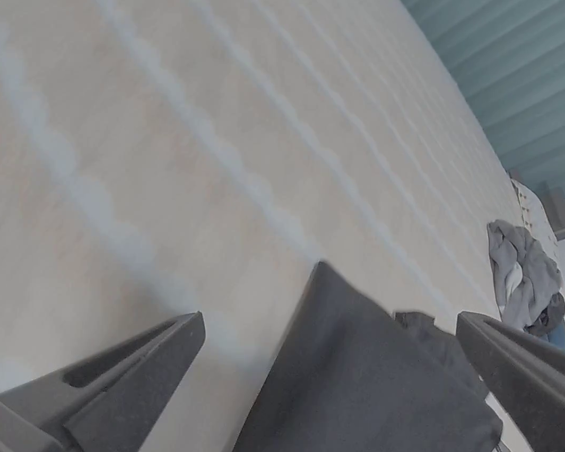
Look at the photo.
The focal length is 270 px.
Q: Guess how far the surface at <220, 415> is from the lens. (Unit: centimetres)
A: The distance between the lens and the surface at <220, 415> is 12.3 cm.
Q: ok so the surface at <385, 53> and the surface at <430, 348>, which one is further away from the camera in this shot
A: Of the surface at <385, 53> and the surface at <430, 348>, the camera is farther from the surface at <385, 53>.
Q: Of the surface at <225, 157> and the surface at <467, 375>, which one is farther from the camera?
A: Of the surface at <467, 375> and the surface at <225, 157>, the more distant from the viewpoint is the surface at <467, 375>.
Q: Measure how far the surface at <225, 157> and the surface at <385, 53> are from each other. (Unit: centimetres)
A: The real-world distance between the surface at <225, 157> and the surface at <385, 53> is approximately 41.8 cm.
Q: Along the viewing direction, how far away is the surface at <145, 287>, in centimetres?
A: Looking through the camera, the surface at <145, 287> is about 12.2 cm away.
